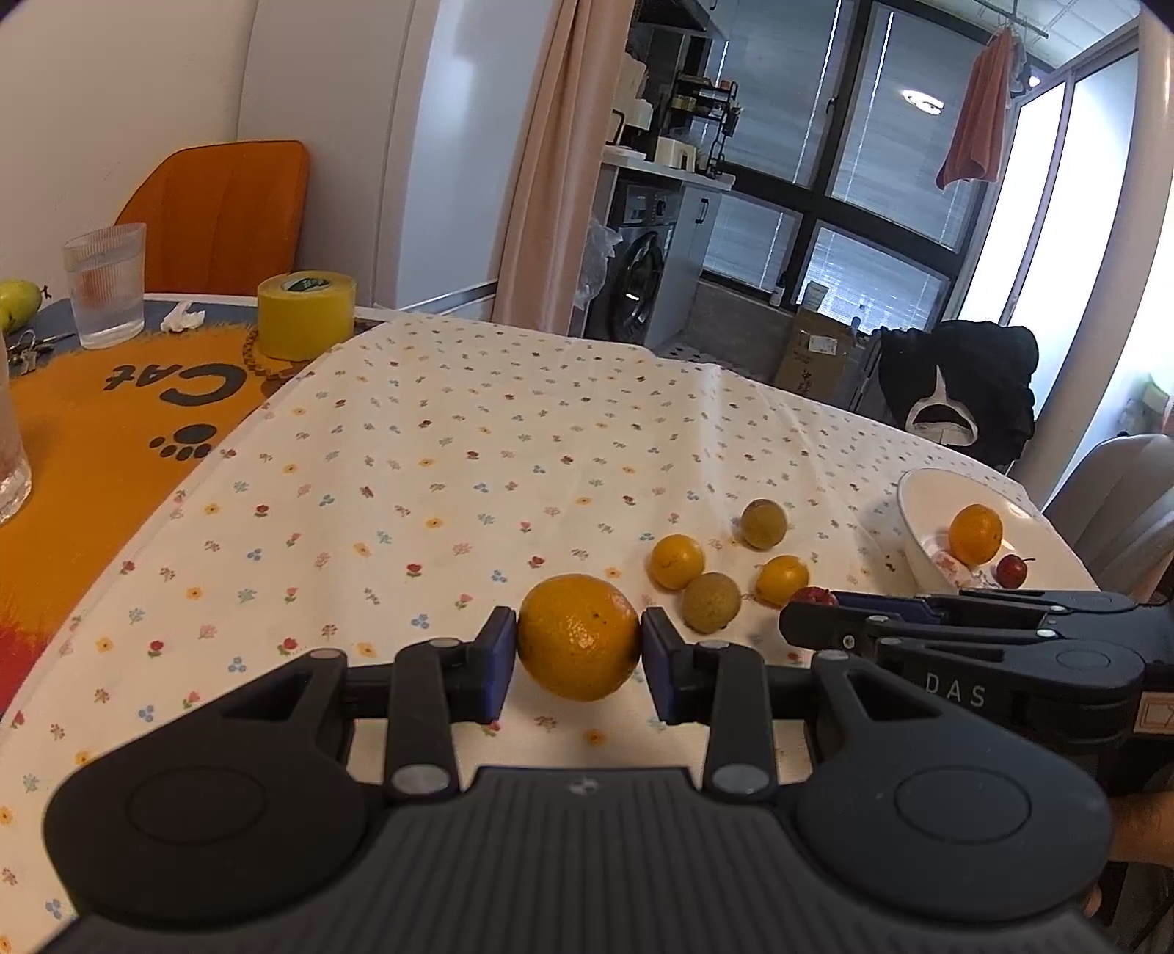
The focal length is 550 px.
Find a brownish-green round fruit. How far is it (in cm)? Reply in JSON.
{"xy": [711, 601], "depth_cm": 22.0}
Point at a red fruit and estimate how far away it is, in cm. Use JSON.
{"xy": [813, 594], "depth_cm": 20.7}
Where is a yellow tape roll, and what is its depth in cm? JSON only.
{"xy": [303, 310], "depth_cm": 34.2}
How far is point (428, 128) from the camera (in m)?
0.704
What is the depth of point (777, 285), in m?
2.534
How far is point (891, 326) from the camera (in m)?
2.360
